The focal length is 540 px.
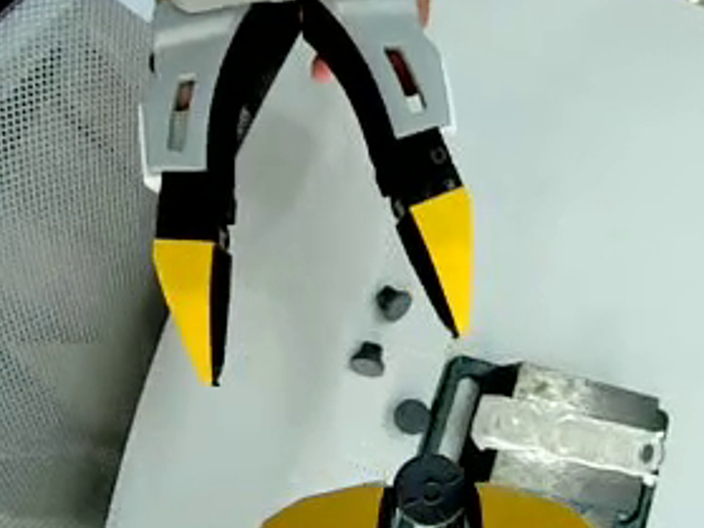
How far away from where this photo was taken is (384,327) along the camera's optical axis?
0.295 m

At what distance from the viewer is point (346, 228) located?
0.315 metres

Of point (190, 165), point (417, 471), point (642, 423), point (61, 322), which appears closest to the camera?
point (417, 471)

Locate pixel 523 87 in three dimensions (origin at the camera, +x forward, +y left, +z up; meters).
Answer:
(0.351, -0.121, 0.126)

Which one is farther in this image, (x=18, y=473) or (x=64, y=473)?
(x=64, y=473)

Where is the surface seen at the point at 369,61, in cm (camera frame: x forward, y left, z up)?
(17.0, -0.5, 6.7)

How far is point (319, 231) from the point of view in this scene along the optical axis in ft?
1.033

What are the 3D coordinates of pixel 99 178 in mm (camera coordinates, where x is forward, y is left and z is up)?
(298, 156, 49)

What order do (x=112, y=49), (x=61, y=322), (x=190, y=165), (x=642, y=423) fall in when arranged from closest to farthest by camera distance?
1. (x=190, y=165)
2. (x=642, y=423)
3. (x=112, y=49)
4. (x=61, y=322)

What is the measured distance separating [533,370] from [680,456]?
0.127 metres

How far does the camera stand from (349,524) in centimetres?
9.1

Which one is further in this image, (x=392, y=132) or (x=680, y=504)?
(x=680, y=504)

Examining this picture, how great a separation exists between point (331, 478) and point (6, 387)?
8.36 inches

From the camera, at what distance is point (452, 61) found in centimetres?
36.0

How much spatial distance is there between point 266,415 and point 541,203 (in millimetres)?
208

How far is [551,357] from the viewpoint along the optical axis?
0.285 metres

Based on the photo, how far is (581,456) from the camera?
224 millimetres

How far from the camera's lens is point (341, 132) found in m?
0.338

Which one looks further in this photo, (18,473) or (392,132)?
(18,473)

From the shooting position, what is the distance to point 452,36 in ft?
1.208

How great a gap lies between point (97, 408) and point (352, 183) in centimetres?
25.1

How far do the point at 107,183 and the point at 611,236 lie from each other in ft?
1.045

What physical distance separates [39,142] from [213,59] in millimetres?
158
